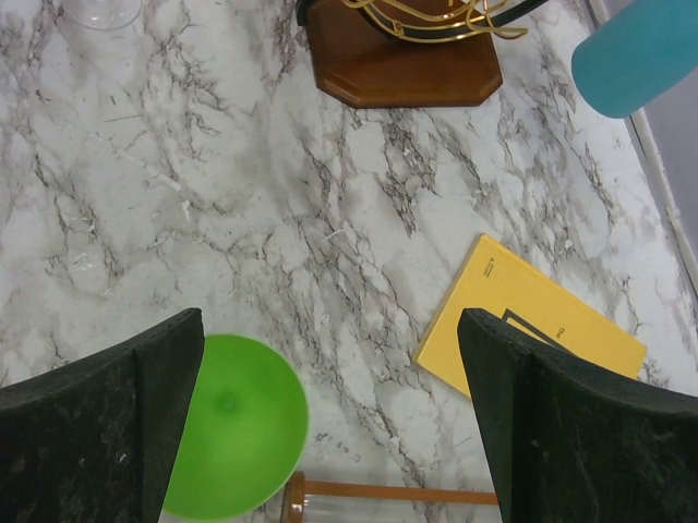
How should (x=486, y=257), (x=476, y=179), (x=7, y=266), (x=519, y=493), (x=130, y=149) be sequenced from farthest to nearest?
(x=476, y=179), (x=486, y=257), (x=130, y=149), (x=7, y=266), (x=519, y=493)

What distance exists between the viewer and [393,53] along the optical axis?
1.471 feet

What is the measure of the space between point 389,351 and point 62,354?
10.49 inches

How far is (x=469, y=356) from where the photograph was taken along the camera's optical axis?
0.14 metres

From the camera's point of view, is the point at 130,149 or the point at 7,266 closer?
the point at 7,266

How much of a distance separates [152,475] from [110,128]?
358 millimetres

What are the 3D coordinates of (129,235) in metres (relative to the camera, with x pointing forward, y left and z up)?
(0.360, 0.187, 0.023)

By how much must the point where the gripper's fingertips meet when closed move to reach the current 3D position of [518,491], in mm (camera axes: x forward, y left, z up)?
(-48, -47, -36)

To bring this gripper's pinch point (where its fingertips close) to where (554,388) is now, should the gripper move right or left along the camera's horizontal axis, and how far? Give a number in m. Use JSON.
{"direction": "right", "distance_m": 0.047}

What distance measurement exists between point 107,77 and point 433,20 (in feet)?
1.04

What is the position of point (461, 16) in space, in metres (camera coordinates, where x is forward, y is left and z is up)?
(0.475, -0.124, 0.275)

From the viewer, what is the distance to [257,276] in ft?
1.24

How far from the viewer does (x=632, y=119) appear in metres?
0.54

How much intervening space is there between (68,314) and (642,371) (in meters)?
0.55

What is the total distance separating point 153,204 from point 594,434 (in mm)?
376

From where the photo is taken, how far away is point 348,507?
13.87 inches

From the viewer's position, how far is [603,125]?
0.52m

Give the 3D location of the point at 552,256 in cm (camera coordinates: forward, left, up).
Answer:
(45.8, -21.6, 0.7)

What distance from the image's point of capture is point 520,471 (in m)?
0.10

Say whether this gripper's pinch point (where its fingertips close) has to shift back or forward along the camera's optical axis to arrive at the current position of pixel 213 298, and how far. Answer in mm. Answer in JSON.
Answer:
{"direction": "forward", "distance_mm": 216}

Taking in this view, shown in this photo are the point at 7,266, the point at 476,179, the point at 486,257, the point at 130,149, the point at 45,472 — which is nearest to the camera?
the point at 45,472

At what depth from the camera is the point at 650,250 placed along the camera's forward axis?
0.49 m

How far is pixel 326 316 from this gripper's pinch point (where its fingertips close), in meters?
0.24

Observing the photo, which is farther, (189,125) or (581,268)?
(581,268)

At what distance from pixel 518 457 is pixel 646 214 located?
1.712ft

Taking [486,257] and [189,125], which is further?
[486,257]

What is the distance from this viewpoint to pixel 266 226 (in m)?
0.39
